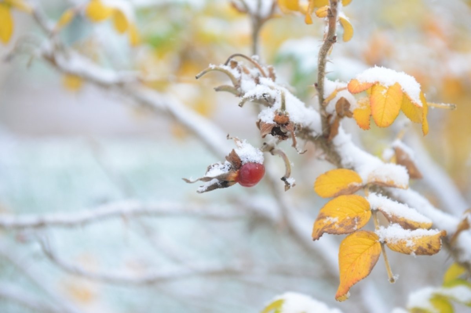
Measure the width of the yellow leaf at (356, 259) from the image.
0.7 in
The yellow leaf at (356, 259) — how long is it?
1.4 in
What is the distance between the camera and the yellow leaf at (356, 259)?
10.3 in
